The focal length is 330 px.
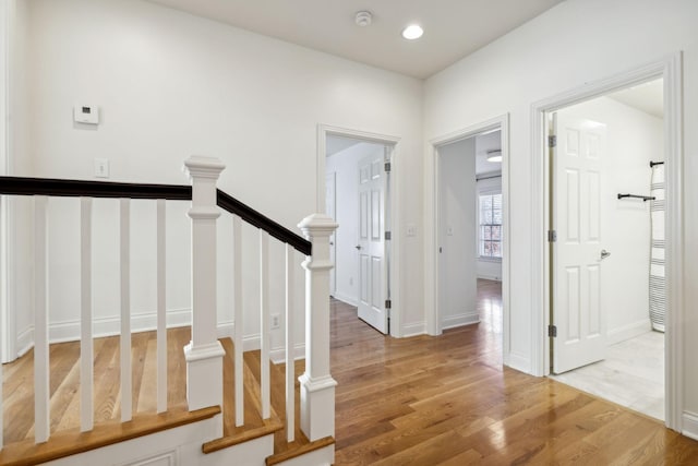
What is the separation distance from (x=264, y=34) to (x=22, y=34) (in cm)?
155

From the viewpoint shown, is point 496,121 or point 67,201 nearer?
point 67,201

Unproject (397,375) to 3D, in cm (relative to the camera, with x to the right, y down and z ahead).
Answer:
(37, 110, 258)

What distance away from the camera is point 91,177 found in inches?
87.4

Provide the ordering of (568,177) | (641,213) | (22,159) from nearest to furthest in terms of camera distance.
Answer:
(22,159) < (568,177) < (641,213)

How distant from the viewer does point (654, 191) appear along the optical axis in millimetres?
3695

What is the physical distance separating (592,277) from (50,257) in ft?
13.3

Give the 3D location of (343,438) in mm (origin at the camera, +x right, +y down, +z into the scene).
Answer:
(-33, 1117, 1823)

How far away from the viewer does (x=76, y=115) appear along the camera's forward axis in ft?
7.20

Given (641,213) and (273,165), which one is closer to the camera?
(273,165)

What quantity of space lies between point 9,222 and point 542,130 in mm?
3518

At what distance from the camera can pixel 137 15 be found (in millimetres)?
2377

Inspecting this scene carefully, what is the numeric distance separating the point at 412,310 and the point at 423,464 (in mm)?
1960

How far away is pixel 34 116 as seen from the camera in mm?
2111

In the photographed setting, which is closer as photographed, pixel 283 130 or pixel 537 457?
pixel 537 457

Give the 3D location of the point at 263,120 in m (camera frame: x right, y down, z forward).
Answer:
(-0.71, -0.93, 2.79)

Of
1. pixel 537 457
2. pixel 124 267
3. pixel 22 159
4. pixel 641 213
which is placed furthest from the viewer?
pixel 641 213

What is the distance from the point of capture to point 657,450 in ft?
5.66

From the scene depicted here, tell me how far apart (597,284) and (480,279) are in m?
5.06

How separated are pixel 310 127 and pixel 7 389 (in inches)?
99.8

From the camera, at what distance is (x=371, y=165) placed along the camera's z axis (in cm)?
399

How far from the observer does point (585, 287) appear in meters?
2.77

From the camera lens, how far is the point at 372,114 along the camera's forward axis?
10.9 ft
